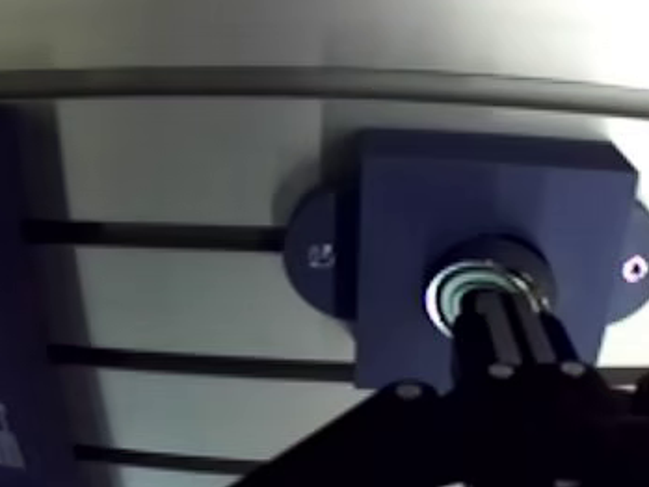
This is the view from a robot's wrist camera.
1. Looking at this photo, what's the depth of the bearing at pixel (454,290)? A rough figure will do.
19 centimetres.
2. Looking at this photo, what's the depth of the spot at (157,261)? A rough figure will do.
23 centimetres.
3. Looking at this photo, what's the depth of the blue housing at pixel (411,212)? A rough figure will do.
19 centimetres.
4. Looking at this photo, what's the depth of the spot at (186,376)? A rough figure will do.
25 centimetres.
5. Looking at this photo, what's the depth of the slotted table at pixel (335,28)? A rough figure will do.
19 centimetres.
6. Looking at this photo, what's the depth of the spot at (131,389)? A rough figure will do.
25 centimetres.
